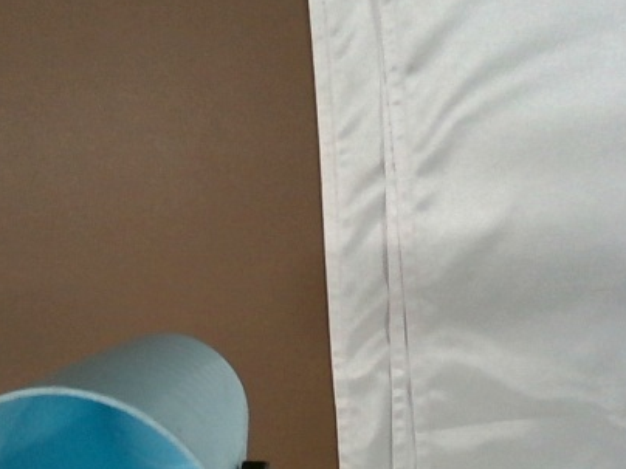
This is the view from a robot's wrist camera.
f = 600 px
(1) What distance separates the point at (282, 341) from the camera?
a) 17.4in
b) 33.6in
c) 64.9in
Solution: a)
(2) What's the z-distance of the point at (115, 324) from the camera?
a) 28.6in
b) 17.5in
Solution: b)
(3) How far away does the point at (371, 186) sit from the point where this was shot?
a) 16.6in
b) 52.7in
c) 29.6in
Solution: a)
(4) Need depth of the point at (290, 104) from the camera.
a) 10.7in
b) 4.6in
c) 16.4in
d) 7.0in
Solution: c)
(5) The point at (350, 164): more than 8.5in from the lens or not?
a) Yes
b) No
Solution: a)
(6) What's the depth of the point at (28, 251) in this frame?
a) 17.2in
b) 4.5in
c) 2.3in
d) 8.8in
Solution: a)
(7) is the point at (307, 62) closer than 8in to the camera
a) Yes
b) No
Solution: b)
